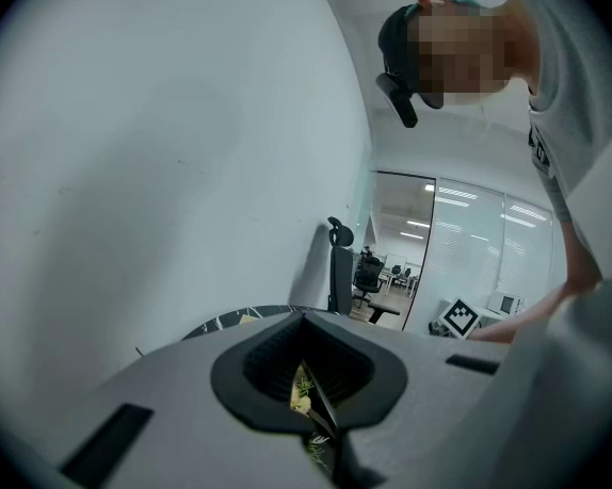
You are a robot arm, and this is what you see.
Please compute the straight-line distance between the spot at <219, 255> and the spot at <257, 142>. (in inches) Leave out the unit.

14.6

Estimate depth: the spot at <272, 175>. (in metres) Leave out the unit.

0.543

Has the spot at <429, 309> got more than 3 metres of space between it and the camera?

No

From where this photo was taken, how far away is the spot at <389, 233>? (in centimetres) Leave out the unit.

426.2

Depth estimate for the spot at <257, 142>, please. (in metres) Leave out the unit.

0.443

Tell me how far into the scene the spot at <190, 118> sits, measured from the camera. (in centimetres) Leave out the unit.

25.6

